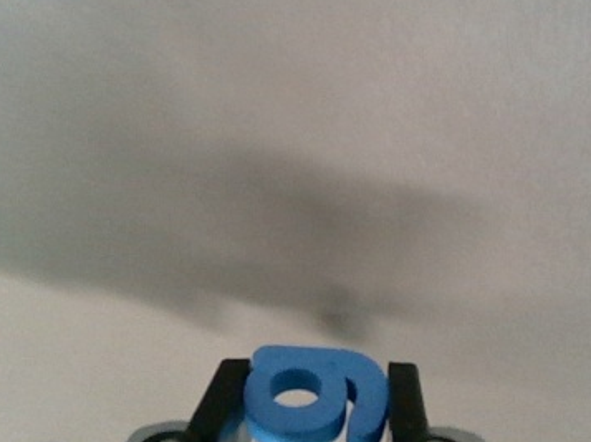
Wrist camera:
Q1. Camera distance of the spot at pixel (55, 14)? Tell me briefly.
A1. 14.2 centimetres or so.

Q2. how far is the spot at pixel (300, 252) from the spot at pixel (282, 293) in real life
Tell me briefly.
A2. approx 1.7 centimetres

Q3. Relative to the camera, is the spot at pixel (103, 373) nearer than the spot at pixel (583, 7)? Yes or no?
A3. no

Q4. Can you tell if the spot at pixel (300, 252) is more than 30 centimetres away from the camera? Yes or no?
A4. no

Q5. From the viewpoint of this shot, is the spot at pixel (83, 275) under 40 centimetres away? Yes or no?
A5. yes

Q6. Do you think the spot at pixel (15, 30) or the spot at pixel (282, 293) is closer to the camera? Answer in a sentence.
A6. The spot at pixel (15, 30) is nearer.

